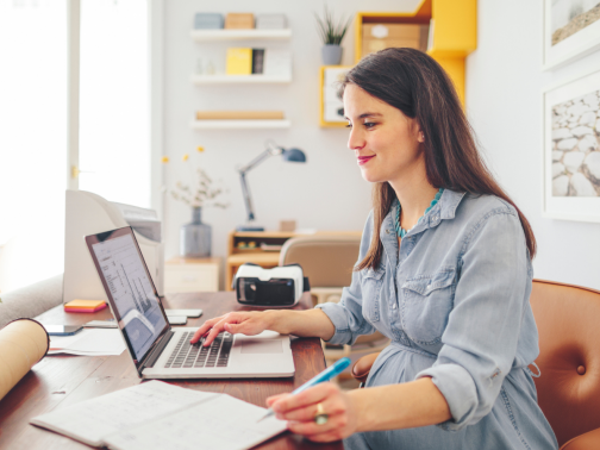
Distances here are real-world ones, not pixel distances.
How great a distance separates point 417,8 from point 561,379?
2839mm

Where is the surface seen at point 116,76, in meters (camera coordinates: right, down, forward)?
(-1.14, -0.91, 3.01)

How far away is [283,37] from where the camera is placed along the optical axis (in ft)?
11.8

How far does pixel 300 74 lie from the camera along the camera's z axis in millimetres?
3675

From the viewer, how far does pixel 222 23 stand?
3.52 metres

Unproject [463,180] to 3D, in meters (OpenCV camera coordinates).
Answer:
(0.31, -0.08, 0.97)

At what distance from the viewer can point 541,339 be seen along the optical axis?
114 cm

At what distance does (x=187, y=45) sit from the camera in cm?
364

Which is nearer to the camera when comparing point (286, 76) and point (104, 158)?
point (104, 158)

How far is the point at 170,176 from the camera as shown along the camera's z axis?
3.71 meters

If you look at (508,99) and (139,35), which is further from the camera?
(139,35)

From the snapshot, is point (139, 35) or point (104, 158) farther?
point (139, 35)

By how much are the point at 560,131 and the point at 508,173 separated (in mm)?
561

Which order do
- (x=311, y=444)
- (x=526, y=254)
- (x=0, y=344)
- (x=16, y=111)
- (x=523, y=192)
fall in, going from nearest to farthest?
(x=311, y=444)
(x=0, y=344)
(x=526, y=254)
(x=16, y=111)
(x=523, y=192)

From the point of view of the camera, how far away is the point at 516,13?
2.43m

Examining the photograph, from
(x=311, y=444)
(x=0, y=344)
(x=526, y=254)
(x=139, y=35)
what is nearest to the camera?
(x=311, y=444)

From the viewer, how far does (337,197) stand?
3.72 metres

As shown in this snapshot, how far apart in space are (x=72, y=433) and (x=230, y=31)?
3.29 m

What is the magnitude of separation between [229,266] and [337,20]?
6.49ft

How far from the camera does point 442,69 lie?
3.29 ft

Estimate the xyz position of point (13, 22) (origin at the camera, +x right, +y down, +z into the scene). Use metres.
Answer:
(-1.21, -0.86, 2.04)

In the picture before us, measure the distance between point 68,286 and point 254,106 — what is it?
2473mm

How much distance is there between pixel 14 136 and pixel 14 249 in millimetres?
461
